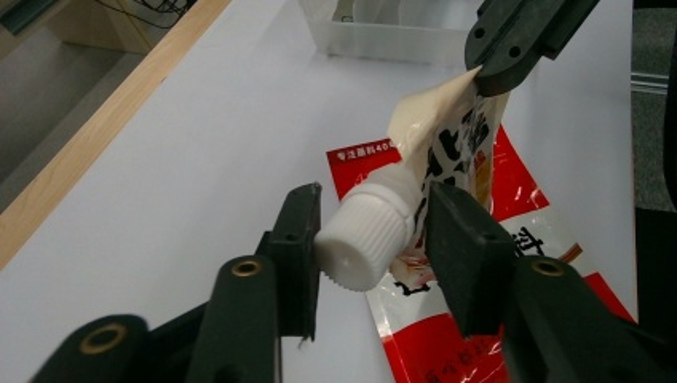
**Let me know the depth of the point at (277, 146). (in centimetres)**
Approximately 34.5 centimetres.

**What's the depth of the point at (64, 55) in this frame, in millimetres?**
About 1614 millimetres.

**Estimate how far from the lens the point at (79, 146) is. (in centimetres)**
About 41.9 centimetres from the camera.

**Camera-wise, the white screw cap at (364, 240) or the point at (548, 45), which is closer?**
Looks like the white screw cap at (364, 240).

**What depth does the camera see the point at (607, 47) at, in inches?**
Around 13.7 inches.

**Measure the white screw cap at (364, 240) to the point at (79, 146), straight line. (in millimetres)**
That's roughly 471 millimetres.

